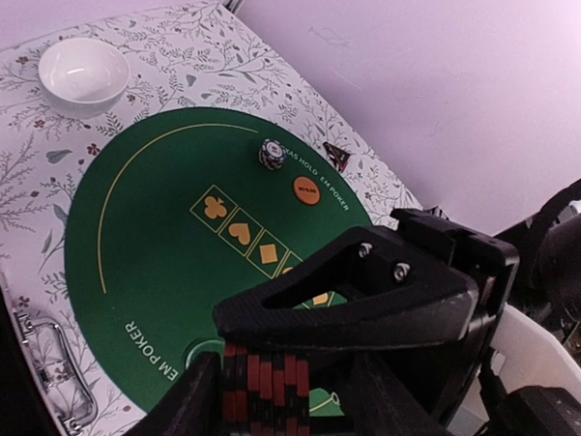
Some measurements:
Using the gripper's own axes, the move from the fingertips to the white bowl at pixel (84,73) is 26.2 cm left, 8.3 cm up and 32.1 cm forward.
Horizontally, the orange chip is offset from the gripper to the right.
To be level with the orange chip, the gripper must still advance 41.2 cm.
